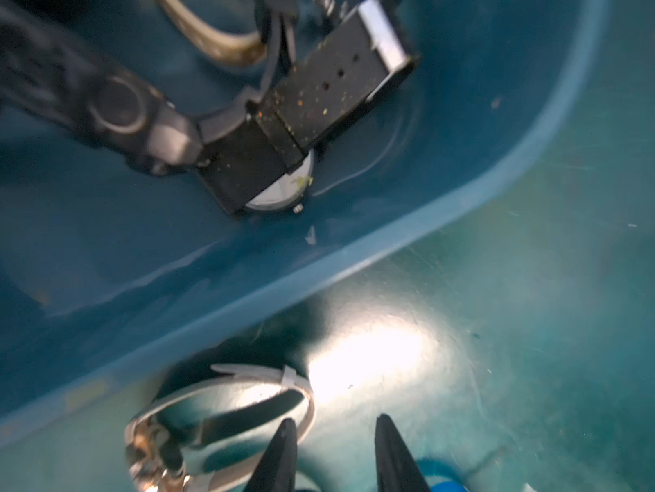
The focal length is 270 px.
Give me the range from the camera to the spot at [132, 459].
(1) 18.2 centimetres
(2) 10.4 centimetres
(2) 10.4 centimetres
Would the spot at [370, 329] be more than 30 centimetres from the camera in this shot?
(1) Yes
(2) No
(2) No
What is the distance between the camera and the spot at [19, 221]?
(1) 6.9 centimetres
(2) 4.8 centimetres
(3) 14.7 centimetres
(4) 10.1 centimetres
(4) 10.1 centimetres
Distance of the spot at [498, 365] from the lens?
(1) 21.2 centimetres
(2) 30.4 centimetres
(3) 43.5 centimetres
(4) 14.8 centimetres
(4) 14.8 centimetres
